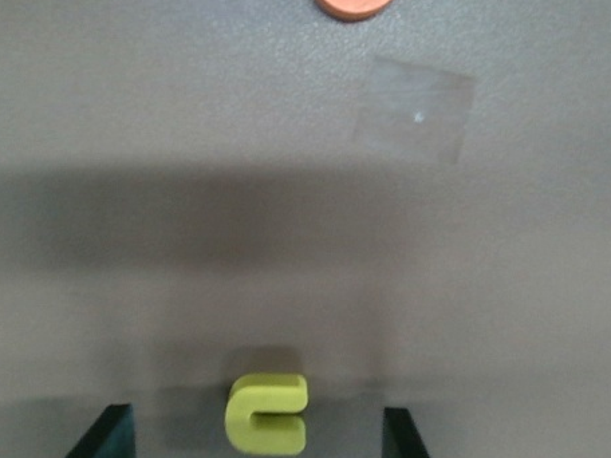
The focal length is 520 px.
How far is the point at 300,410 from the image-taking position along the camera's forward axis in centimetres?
16.1

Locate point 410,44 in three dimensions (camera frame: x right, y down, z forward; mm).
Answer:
(28, -49, 139)

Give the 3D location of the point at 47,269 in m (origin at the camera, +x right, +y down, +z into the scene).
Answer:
(-0.075, 0.012, 0.148)

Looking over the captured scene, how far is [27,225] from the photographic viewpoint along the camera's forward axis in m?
0.145

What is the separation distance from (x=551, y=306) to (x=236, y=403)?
98 mm

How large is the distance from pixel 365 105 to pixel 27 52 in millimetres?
91

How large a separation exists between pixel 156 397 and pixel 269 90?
0.098 m

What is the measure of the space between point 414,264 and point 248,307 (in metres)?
0.050

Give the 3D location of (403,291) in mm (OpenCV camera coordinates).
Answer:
(29, 19, 154)

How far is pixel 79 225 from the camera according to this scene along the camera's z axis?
0.479ft

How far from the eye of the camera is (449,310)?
155mm

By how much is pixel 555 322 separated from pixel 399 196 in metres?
0.063

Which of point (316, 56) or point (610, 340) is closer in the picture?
point (316, 56)

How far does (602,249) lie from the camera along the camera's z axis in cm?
15.3

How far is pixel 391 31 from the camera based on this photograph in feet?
0.454

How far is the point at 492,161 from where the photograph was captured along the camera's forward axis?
146 mm

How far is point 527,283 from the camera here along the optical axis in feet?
0.506

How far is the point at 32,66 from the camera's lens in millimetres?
136

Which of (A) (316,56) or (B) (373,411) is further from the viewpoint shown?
(B) (373,411)

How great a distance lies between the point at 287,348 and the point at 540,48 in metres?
0.110
